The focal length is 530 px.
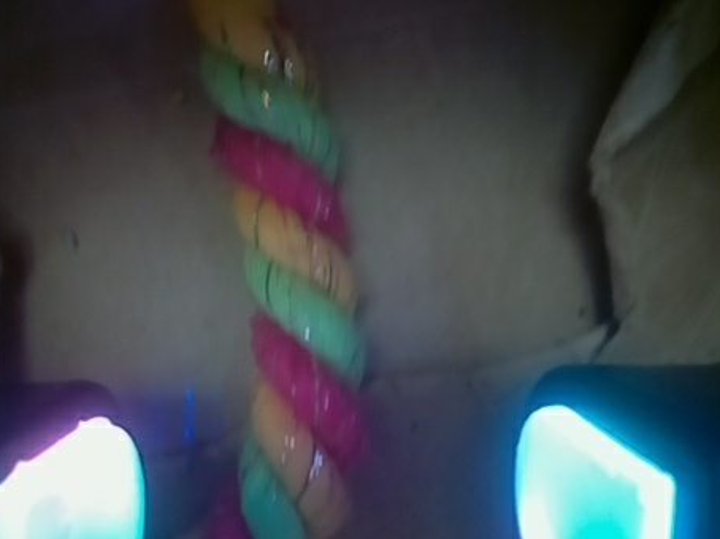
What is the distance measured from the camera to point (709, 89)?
99 millimetres

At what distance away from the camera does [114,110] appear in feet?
0.276

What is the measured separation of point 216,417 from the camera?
0.087 meters

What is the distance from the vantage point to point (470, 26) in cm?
9.3

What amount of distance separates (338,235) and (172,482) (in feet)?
0.162

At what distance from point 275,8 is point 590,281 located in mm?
74

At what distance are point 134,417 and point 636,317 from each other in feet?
0.297

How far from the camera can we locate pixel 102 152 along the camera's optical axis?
84 mm

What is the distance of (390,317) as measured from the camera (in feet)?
0.308

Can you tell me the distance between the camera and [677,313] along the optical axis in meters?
0.101

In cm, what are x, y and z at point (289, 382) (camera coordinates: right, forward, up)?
(-1.0, 7.8, -1.7)

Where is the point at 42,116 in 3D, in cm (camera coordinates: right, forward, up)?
(-5.4, 8.2, 2.6)

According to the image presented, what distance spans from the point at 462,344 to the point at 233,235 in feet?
0.146

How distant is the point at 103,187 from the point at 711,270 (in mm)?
112

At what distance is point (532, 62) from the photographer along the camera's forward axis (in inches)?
3.79

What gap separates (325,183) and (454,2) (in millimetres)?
43

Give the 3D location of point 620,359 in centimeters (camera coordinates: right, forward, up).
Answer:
(4.8, 10.0, -1.7)

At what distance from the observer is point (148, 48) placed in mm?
84
